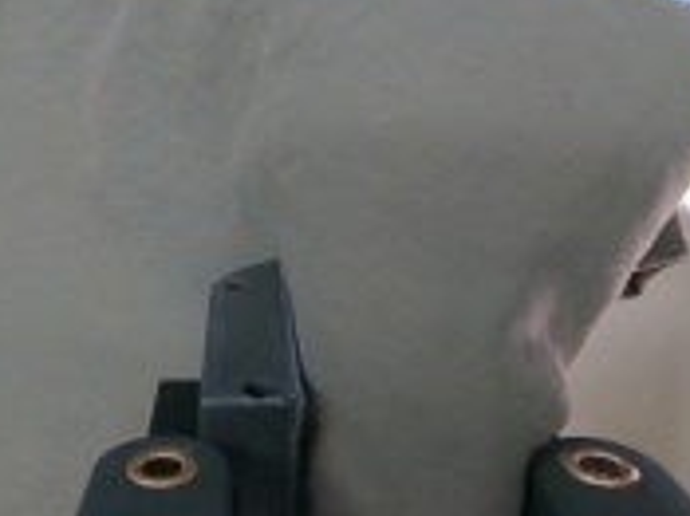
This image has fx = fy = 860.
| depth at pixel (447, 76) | 0.090 m |
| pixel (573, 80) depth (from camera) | 0.089 m |
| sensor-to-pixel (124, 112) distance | 0.132 m |
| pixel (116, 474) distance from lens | 0.068 m |
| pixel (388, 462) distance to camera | 0.081 m |
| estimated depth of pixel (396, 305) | 0.083 m |
